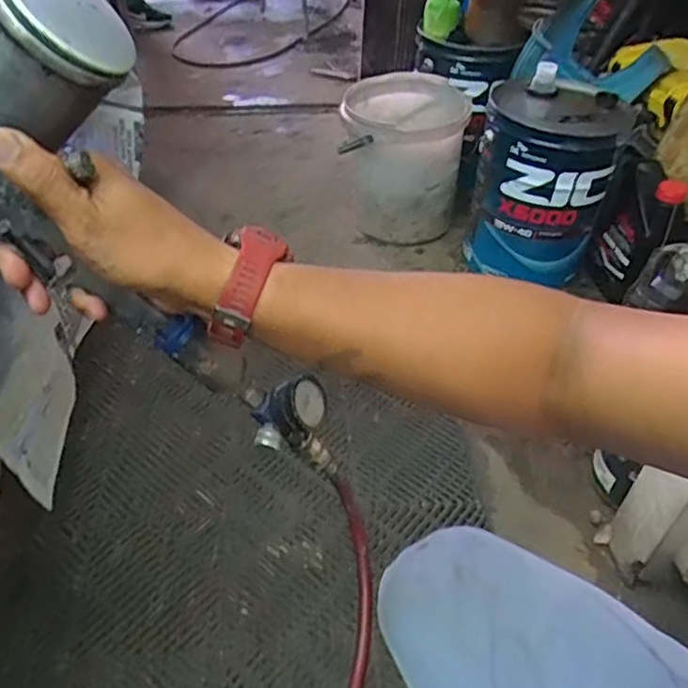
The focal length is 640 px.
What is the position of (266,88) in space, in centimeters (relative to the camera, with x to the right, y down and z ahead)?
(-31.5, -103.8, 260.7)

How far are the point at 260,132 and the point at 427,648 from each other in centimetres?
187.0

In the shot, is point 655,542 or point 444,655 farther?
point 655,542

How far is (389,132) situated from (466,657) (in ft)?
3.746

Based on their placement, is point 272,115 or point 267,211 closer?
point 267,211

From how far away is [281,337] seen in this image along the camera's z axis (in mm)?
398

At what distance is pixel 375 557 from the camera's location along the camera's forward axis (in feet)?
3.123

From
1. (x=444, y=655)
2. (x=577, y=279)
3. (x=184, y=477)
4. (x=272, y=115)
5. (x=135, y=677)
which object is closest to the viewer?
(x=444, y=655)

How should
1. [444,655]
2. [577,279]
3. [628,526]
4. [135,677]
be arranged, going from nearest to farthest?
[444,655]
[135,677]
[628,526]
[577,279]

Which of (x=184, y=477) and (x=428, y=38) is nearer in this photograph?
(x=184, y=477)

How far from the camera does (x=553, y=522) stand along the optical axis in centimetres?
103.8

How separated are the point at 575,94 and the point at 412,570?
1.245 meters

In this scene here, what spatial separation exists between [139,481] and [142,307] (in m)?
0.693

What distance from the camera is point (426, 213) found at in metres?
1.563

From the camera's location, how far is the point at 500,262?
145.7 cm

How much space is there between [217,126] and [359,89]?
1.945ft

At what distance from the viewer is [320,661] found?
0.846 meters

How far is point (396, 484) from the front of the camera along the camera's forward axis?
1.059 m

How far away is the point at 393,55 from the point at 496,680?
6.723ft

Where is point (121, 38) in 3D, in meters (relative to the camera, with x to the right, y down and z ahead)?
(-0.129, -0.178, 0.372)

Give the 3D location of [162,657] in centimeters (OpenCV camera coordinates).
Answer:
(-23.6, 40.7, 83.3)

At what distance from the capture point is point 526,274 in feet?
4.874

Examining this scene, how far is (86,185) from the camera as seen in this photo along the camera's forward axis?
0.357 m
